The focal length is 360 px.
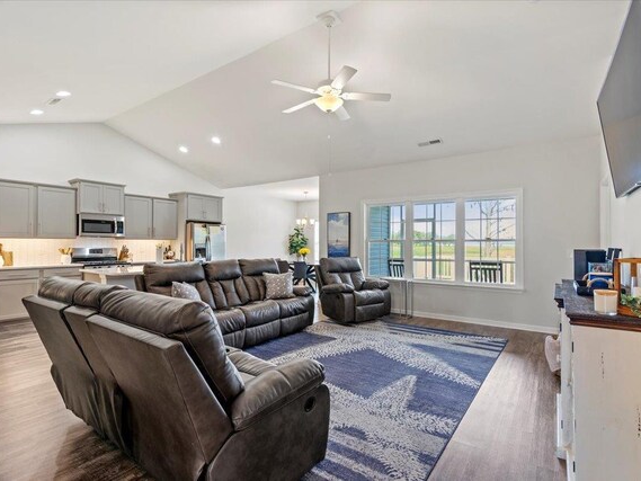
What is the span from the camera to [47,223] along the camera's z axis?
20.9 ft

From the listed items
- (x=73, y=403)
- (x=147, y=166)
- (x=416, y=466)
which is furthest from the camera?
(x=147, y=166)

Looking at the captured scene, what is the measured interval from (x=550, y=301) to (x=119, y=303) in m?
5.34

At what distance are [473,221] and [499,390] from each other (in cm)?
324

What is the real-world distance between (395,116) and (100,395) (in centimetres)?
463

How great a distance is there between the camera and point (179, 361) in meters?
1.40

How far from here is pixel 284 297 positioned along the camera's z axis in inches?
199

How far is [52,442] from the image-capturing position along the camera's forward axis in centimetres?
238

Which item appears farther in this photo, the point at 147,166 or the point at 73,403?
the point at 147,166

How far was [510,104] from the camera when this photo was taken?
4347mm

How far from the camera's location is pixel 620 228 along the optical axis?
10.1 feet

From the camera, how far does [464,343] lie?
445 cm

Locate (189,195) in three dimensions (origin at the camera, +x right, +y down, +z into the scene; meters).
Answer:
(-2.97, -1.03, 8.33)

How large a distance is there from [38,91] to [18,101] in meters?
0.55

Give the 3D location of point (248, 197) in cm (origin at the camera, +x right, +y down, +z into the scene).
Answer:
(-204, -122, 1034)

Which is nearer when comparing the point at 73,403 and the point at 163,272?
the point at 73,403

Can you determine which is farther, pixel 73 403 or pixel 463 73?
pixel 463 73

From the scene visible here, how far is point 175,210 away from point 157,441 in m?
7.28

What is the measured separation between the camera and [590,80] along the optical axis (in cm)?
372

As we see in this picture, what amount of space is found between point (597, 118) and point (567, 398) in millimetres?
3760

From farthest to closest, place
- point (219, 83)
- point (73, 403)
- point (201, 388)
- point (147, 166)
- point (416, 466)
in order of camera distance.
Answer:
point (147, 166)
point (219, 83)
point (73, 403)
point (416, 466)
point (201, 388)

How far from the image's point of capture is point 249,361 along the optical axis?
2250 millimetres

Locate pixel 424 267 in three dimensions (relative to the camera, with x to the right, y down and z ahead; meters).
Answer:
(1.83, 0.48, 6.26)
